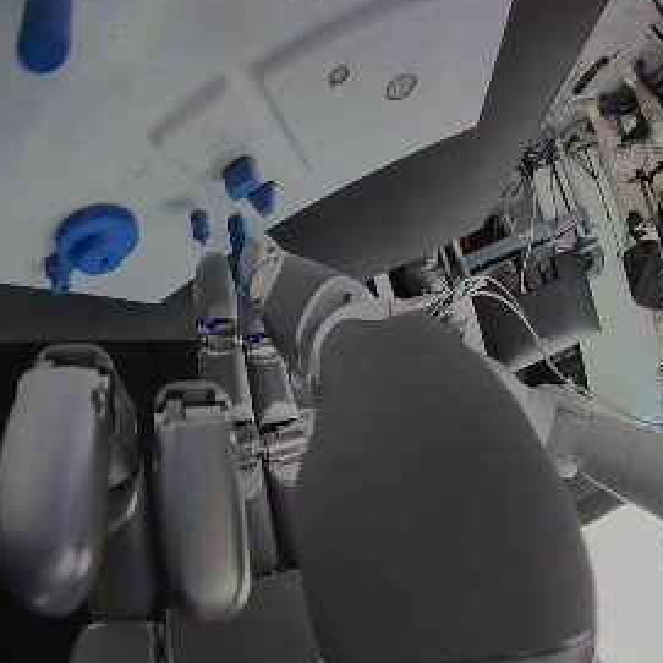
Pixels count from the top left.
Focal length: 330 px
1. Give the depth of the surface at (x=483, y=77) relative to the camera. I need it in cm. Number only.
22.8
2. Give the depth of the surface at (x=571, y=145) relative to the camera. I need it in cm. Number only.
223.2
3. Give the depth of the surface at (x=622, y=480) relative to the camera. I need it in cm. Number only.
34.6
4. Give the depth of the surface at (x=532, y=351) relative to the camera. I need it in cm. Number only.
126.8
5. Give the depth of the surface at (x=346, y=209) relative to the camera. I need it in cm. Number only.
37.5
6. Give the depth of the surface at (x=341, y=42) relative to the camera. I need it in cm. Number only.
16.0
